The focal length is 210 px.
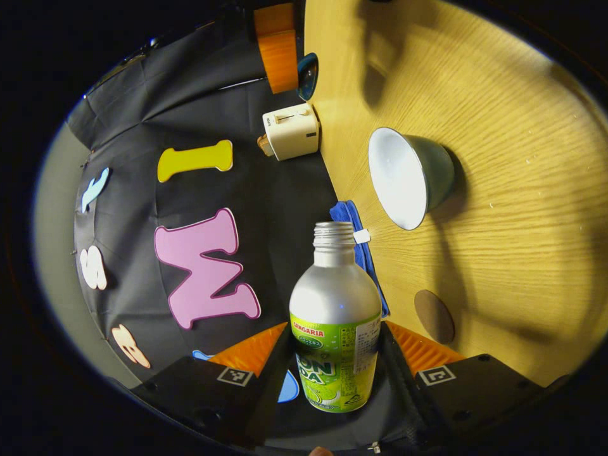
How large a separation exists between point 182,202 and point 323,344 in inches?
28.88

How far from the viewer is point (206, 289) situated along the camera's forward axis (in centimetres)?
55.4

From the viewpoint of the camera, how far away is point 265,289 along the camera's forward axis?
22.43 inches

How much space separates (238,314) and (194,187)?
0.504 m

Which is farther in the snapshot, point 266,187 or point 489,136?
point 266,187

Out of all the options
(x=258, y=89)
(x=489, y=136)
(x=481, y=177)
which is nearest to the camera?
(x=489, y=136)

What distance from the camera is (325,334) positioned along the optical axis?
96 mm

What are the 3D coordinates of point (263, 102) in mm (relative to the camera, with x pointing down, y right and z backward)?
(-474, -156, -549)

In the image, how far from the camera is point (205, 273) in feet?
1.863

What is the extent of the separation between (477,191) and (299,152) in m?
0.587

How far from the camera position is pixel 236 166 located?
2.138ft

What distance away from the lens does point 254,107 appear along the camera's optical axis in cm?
55.8

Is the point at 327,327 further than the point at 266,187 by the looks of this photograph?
No

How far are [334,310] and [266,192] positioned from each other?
1.961 ft

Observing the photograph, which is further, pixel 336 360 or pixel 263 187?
pixel 263 187

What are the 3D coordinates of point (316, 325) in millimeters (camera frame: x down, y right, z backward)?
(59, 5, -98)

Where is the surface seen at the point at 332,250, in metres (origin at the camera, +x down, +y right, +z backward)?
(0.015, 0.016, -0.114)

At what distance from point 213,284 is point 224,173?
414mm

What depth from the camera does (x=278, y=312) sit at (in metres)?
0.550

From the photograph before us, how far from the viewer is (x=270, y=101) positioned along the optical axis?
1.814 ft

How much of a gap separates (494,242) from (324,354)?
145 mm

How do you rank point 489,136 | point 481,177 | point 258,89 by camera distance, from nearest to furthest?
1. point 489,136
2. point 481,177
3. point 258,89

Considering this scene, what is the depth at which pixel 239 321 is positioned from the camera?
1.745 feet
